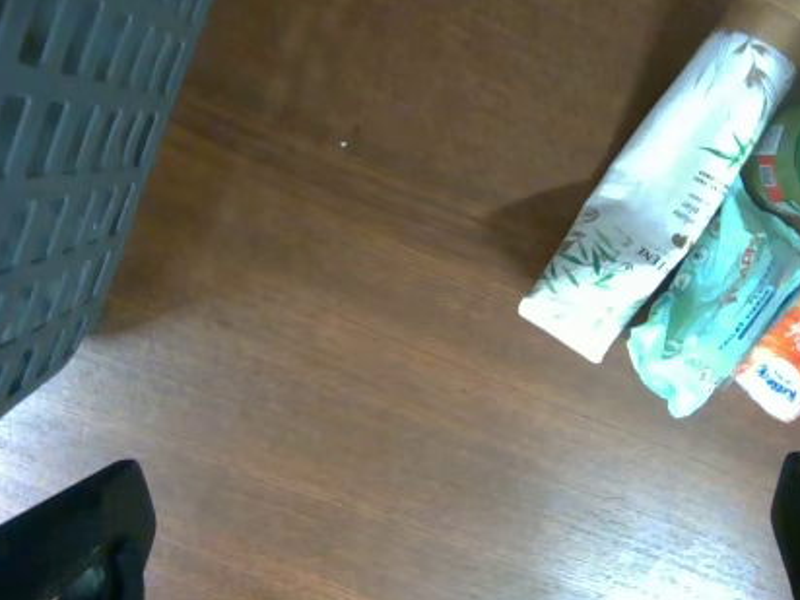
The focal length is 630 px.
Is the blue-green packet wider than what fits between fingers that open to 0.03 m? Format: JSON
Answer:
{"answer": true}
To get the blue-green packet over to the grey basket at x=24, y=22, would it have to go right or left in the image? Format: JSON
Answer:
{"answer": "left"}
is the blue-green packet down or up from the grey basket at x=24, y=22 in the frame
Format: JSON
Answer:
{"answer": "down"}
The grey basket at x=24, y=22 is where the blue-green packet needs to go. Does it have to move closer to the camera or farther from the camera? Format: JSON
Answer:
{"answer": "closer"}
